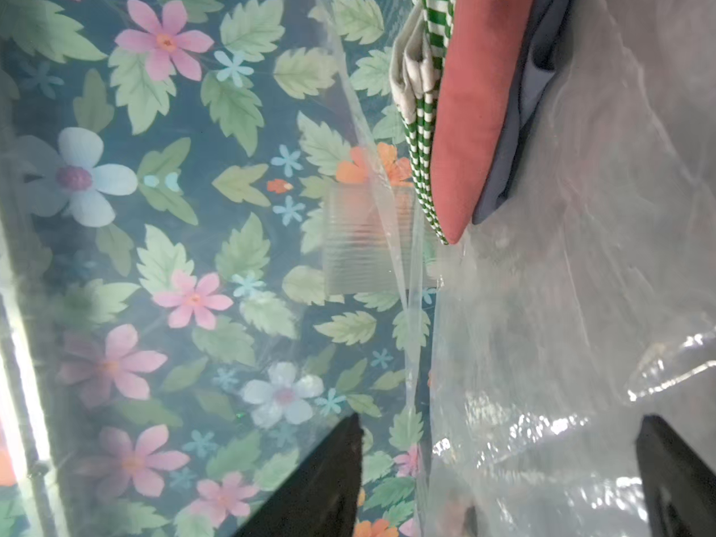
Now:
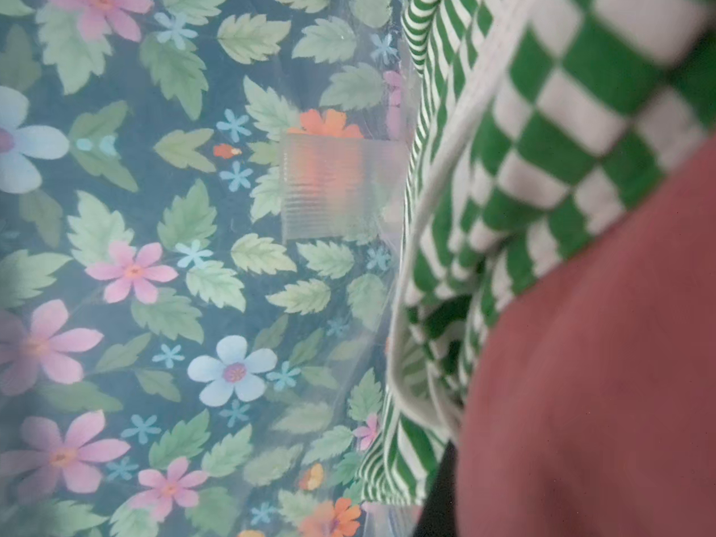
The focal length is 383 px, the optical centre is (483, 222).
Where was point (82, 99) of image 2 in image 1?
[150, 137]
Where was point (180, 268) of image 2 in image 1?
[236, 297]
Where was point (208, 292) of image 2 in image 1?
[260, 320]
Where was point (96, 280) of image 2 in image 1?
[161, 307]
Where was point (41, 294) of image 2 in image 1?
[114, 319]
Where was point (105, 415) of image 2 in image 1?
[169, 429]
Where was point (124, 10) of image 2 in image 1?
[186, 50]
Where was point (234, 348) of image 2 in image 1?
[284, 373]
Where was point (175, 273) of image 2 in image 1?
[230, 302]
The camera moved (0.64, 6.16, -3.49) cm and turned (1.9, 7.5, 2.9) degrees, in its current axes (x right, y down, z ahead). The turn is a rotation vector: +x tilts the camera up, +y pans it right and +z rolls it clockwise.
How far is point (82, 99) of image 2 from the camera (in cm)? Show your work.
Same point in image 1: (150, 137)
Lens distortion: small, but non-square pixels can throw off triangulation
Depth ≈ 36.2 cm
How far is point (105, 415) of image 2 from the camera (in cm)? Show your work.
Same point in image 1: (169, 429)
Lens distortion: small, but non-square pixels can throw off triangulation
Depth ≈ 42.8 cm
